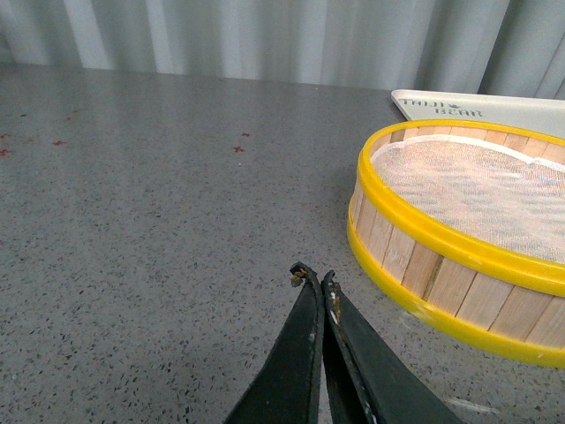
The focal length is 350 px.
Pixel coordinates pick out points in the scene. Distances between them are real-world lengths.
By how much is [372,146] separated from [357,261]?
98 millimetres

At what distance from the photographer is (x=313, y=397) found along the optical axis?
62mm

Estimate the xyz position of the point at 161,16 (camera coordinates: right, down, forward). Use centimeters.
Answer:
(-22.3, -36.9, 64.2)

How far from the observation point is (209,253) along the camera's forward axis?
264mm

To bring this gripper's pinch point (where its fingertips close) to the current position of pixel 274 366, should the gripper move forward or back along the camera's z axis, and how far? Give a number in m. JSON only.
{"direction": "back", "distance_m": 0.035}

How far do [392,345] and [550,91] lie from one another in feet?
2.382

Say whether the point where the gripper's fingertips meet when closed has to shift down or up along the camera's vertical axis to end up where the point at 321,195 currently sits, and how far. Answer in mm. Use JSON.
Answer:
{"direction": "up", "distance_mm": 42}

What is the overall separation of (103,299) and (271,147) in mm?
272

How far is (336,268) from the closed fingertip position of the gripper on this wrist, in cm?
16.1

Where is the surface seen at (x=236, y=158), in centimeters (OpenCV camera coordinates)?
(-5.3, -6.7, 40.3)

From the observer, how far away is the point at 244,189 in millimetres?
346

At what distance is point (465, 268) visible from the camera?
18.9 centimetres

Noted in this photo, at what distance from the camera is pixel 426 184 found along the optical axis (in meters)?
0.313

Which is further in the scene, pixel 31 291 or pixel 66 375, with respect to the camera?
pixel 31 291

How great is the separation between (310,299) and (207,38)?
70.8 centimetres

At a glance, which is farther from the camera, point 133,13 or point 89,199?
point 133,13

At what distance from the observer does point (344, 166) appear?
0.399m

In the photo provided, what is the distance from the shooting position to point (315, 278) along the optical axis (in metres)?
0.097

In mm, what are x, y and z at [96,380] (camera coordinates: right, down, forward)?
(-95, 83, 178)

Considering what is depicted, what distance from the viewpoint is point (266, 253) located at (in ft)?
0.875

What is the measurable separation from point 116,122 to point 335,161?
30.1 centimetres

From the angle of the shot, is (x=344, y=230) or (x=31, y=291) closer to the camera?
(x=31, y=291)

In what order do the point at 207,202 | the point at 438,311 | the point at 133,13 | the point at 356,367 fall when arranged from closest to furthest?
the point at 356,367
the point at 438,311
the point at 207,202
the point at 133,13

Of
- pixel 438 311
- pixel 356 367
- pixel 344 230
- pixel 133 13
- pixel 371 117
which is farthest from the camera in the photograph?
pixel 133 13

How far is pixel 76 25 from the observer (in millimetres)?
661

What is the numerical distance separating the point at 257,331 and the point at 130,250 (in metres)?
0.121

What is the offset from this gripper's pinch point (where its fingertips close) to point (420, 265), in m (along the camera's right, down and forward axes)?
(0.073, 0.007, 0.107)
